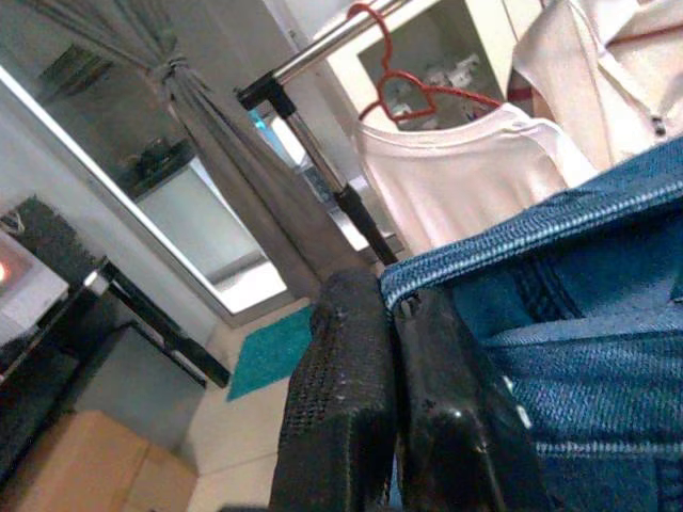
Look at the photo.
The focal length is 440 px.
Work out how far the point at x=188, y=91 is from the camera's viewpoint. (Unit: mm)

1265 millimetres

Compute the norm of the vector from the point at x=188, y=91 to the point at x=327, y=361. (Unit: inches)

54 inches

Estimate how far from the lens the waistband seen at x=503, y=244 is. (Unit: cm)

9 centimetres

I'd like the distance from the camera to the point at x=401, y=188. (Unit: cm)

62 centimetres

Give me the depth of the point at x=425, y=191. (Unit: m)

0.58 metres

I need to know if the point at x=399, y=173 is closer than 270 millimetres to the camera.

no

